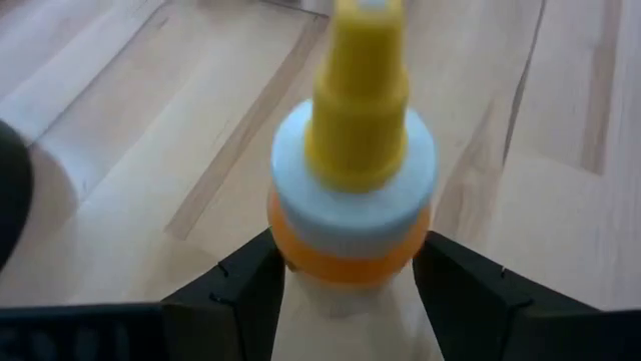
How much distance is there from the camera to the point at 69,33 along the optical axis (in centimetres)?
20.6

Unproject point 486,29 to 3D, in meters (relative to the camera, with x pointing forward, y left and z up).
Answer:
(0.200, -0.102, 0.096)

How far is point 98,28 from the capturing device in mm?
208

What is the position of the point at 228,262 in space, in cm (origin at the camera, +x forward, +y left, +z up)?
(7.5, 2.2, -1.8)

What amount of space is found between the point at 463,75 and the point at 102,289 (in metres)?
0.209

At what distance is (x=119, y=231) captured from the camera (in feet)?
0.480

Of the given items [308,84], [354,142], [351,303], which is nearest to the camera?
[354,142]

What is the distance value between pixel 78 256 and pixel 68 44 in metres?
0.144

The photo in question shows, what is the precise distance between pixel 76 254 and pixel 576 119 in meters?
0.253

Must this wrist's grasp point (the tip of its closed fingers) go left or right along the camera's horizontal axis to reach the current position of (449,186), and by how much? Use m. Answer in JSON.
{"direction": "right", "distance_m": 0.050}

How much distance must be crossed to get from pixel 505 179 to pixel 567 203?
29 mm

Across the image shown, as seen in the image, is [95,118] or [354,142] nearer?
[354,142]

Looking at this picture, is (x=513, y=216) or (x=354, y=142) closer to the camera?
(x=354, y=142)

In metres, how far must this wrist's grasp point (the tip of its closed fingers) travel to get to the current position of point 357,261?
0.043

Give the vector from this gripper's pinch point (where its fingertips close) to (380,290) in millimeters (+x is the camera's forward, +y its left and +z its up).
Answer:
(24, -13, -25)

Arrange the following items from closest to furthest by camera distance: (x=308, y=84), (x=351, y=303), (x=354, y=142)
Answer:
(x=354, y=142)
(x=351, y=303)
(x=308, y=84)

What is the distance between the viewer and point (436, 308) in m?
0.088

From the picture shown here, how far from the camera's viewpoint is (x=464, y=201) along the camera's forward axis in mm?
150

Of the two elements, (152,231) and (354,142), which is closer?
(354,142)

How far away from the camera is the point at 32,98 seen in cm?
18.2

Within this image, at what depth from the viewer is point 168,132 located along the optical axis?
0.558 feet

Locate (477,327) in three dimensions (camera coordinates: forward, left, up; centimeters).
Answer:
(7.0, -3.3, -3.1)

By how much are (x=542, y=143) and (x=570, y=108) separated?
0.031 m

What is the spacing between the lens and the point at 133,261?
0.140 metres

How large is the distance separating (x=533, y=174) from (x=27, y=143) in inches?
10.17

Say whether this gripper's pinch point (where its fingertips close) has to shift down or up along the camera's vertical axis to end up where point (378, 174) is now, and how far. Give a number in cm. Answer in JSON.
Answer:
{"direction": "up", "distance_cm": 2.1}

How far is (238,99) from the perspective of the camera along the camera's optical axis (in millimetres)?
179
